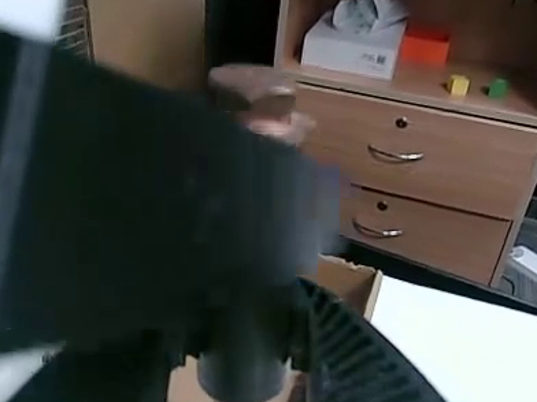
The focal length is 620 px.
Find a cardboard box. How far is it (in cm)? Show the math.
Pixel: (369, 55)
Edges: (307, 35), (398, 51)
Size in pixels = sqrt((398 - 307)**2 + (51 - 35)**2) = 92 px
Physical size ~ 15.9 cm
Depth = focal length * physical size / size in pixels = 620 * 15.9 / 92 = 107.2 cm
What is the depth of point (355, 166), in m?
1.09
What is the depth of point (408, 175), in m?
1.07
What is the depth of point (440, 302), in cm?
43.6
